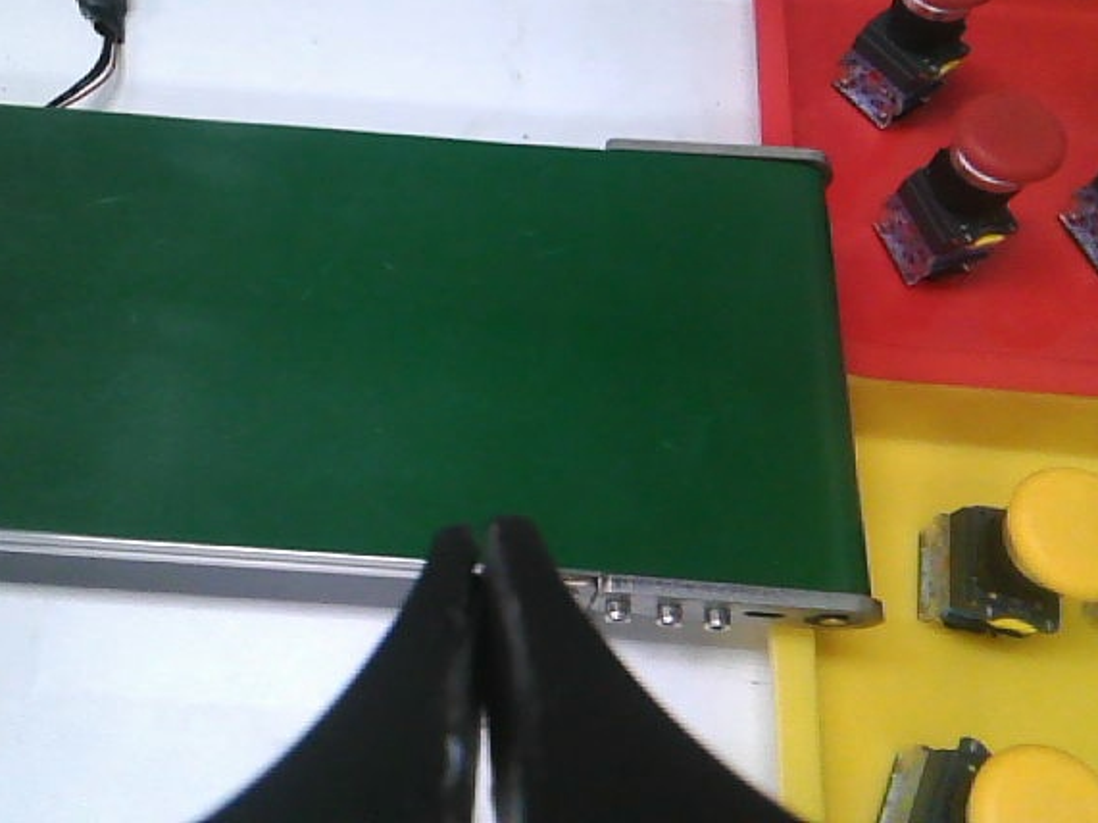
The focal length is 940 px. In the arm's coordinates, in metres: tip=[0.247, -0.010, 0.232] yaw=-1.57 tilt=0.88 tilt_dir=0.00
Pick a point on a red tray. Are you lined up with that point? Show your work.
Red tray: pixel (1014, 324)
Where the gripper would land, going straight down: (504, 750)
Gap right in the image ≈ 0.207 m
Gap up in the image ≈ 0.162 m
Image right, in the arm's axes = (cos(yaw), sin(yaw)) = (cos(-1.57), sin(-1.57)) = (0.001, -1.000)
Image up, in the arm's axes = (-sin(yaw), cos(yaw)) = (1.000, 0.001)
Move = gap right * image right + gap up * image up = 0.207 * (0.001, -1.000) + 0.162 * (1.000, 0.001) = (0.162, -0.207) m
Target = tip + move = (0.247, -0.010) + (0.162, -0.207) = (0.409, -0.217) m
Distance to move = sqrt(0.162^2 + (-0.207)^2) = 0.263 m
Lined up (within 0.02 m)? 0.263 >= 0.02, so no
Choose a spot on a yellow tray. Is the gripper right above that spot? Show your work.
Yellow tray: pixel (898, 683)
Where the gripper would land, going straight down: (504, 750)
Gap right in the image ≈ 0.133 m
Gap up in the image ≈ 0.028 m
Image right, in the arm's axes = (cos(yaw), sin(yaw)) = (cos(-1.57), sin(-1.57)) = (0.001, -1.000)
Image up, in the arm's axes = (-sin(yaw), cos(yaw)) = (1.000, 0.001)
Move = gap right * image right + gap up * image up = 0.133 * (0.001, -1.000) + 0.028 * (1.000, 0.001) = (0.028, -0.133) m
Target = tip + move = (0.247, -0.010) + (0.028, -0.133) = (0.275, -0.143) m
Distance to move = sqrt(0.028^2 + (-0.133)^2) = 0.136 m
Lined up (within 0.02 m)? 0.136 >= 0.02, so no
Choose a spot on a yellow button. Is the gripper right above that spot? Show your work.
Yellow button: pixel (1052, 525)
Where the gripper would land, going straight down: (504, 750)
Gap right in the image ≈ 0.155 m
Gap up in the image ≈ 0.056 m
Image right, in the arm's axes = (cos(yaw), sin(yaw)) = (cos(-1.57), sin(-1.57)) = (0.001, -1.000)
Image up, in the arm's axes = (-sin(yaw), cos(yaw)) = (1.000, 0.001)
Move = gap right * image right + gap up * image up = 0.155 * (0.001, -1.000) + 0.056 * (1.000, 0.001) = (0.056, -0.155) m
Target = tip + move = (0.247, -0.010) + (0.056, -0.155) = (0.303, -0.165) m
Distance to move = sqrt(0.056^2 + (-0.155)^2) = 0.165 m
Lined up (within 0.02 m)? 0.165 >= 0.02, so no
